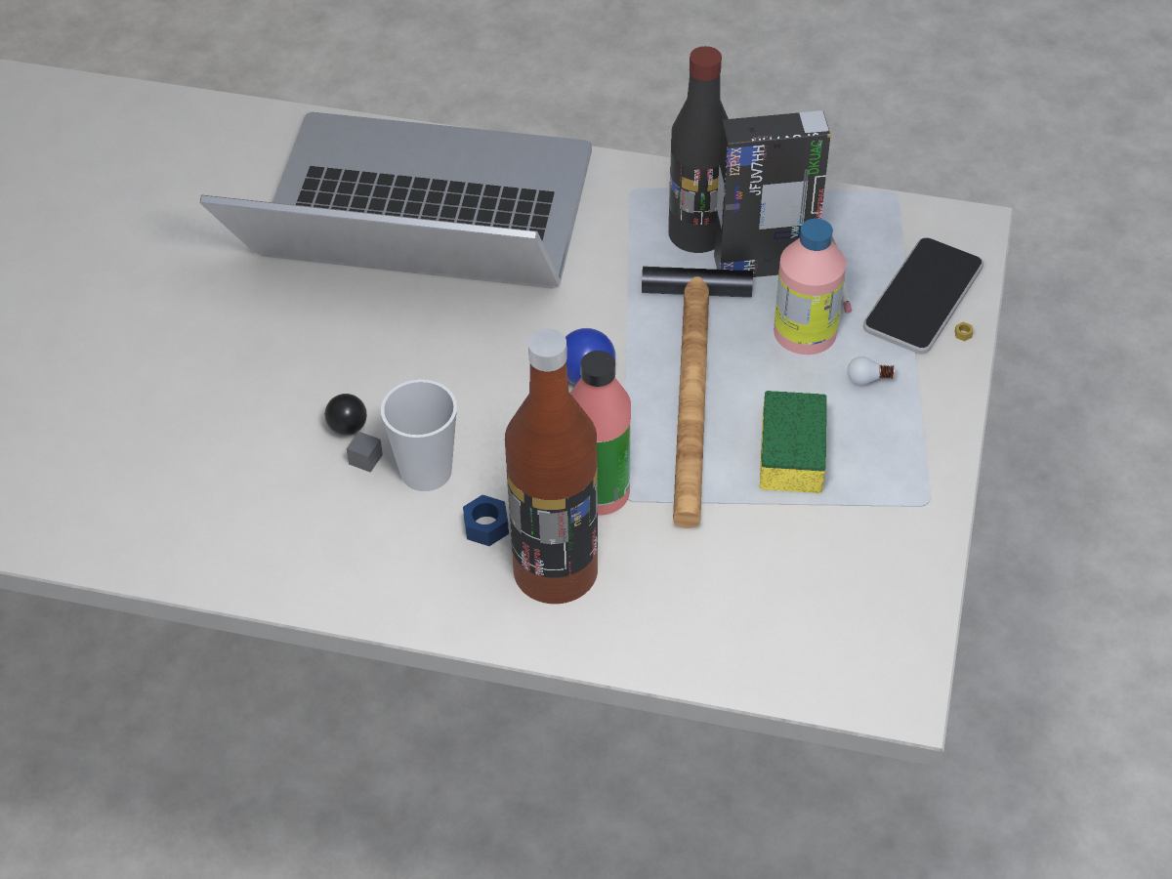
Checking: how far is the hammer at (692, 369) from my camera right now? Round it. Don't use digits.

Six feet

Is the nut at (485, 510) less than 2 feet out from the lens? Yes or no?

No

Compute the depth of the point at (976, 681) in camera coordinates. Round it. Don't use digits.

Eight feet

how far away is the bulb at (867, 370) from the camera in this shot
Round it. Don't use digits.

Six feet

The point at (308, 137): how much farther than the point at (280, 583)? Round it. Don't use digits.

One foot

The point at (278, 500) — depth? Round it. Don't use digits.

Six feet

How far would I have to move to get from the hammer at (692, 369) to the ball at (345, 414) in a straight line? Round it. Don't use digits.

One foot

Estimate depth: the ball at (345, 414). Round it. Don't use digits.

Six feet

